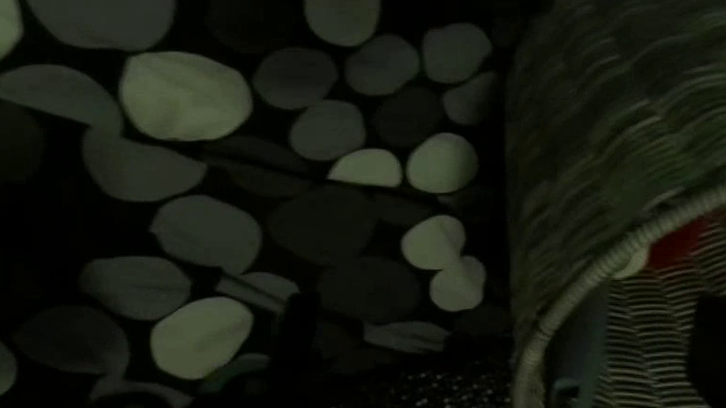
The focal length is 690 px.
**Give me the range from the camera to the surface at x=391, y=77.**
48.3 centimeters.

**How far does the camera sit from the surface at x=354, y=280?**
58.2 centimeters.

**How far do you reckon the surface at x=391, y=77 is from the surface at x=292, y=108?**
7.2 centimeters.

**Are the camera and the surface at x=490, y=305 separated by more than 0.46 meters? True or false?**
True.

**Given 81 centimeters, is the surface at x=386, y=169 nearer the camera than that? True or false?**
True.

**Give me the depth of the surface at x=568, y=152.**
34.2 centimeters.

